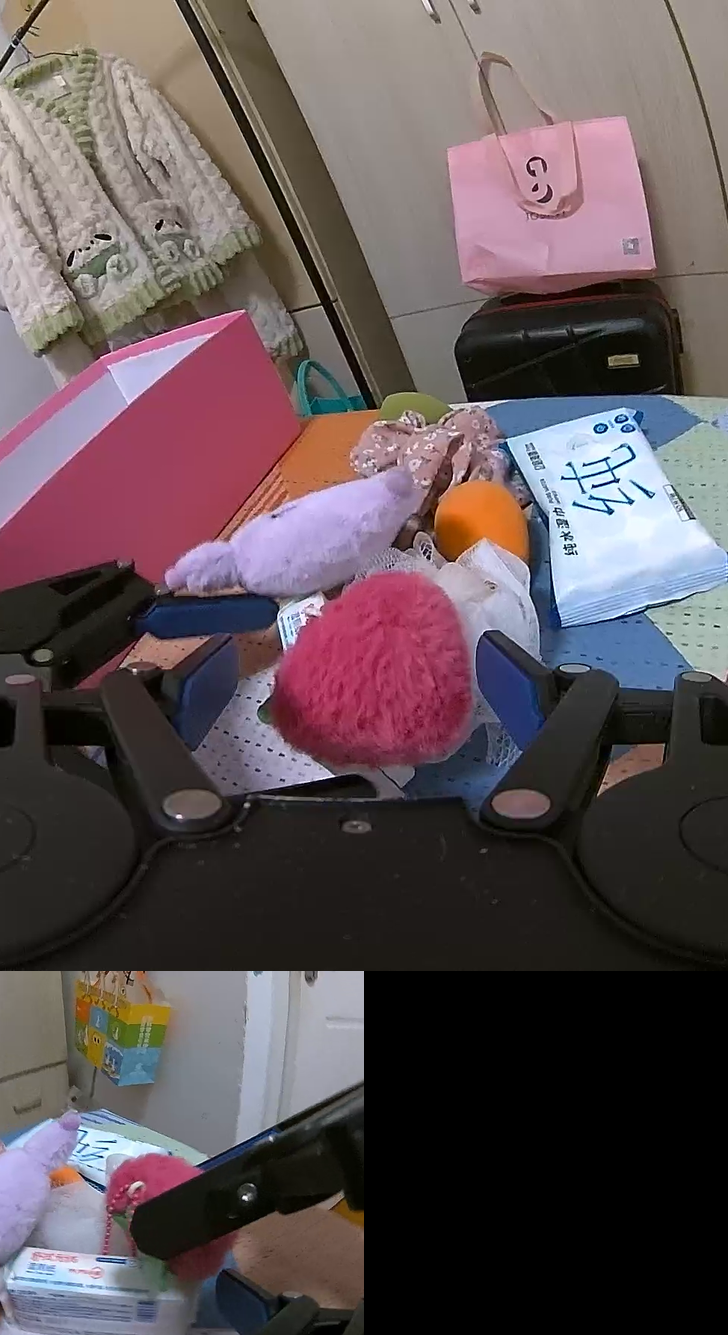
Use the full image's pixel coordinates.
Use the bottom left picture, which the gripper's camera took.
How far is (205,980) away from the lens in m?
0.745

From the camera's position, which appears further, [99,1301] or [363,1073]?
[363,1073]

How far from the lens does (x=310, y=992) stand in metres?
0.784

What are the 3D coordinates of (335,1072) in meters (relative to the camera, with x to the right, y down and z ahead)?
(0.440, -0.228, 0.997)

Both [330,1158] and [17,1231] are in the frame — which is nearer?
[330,1158]

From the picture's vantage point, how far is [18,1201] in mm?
142

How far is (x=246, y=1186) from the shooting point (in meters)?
0.101

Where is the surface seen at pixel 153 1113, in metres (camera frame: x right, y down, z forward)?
(-0.074, -0.106, 1.000)

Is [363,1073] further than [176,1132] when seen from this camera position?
Yes

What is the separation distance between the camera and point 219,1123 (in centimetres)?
85.0

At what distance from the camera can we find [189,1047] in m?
0.832

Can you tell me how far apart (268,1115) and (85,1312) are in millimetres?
784

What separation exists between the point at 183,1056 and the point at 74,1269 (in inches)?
29.97

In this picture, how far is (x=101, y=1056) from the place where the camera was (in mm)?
886

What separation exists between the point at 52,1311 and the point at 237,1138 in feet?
2.370

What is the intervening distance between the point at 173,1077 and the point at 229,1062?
173 millimetres

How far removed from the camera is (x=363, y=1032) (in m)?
1.062
